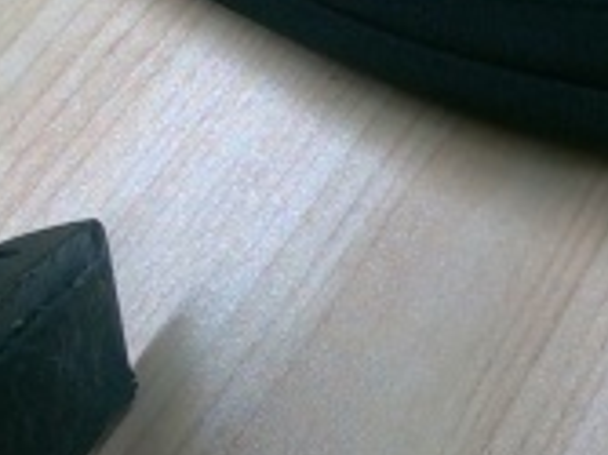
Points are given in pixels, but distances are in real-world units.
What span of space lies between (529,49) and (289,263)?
1.61 inches

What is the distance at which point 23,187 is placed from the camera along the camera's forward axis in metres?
0.114

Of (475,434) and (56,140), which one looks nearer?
(475,434)

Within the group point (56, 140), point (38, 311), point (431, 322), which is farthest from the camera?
point (56, 140)

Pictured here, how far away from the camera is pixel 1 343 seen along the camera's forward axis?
7.0 cm

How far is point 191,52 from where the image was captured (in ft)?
0.391

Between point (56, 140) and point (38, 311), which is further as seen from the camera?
point (56, 140)

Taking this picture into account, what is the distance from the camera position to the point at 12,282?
0.075m

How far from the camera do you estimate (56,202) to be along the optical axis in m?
0.113

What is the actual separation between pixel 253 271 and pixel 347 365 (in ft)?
0.058

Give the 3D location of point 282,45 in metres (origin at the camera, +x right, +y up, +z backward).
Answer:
(-0.003, 0.026, -0.118)

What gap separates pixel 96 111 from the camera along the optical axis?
0.386 feet

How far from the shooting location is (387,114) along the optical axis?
0.110 meters

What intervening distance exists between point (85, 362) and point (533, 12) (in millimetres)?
66

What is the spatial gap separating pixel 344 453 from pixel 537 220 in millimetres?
38

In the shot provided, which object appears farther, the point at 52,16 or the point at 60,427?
the point at 52,16

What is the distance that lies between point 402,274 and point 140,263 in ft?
0.111

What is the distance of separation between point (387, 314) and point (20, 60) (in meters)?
0.066

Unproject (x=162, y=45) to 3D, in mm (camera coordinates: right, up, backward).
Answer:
(-20, 26, -121)

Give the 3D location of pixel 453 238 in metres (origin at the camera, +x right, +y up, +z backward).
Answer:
(0.019, -0.001, -0.101)

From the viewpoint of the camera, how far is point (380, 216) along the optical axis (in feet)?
0.340

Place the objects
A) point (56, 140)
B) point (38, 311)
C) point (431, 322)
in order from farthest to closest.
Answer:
1. point (56, 140)
2. point (431, 322)
3. point (38, 311)

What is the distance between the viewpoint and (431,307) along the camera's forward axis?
0.319ft
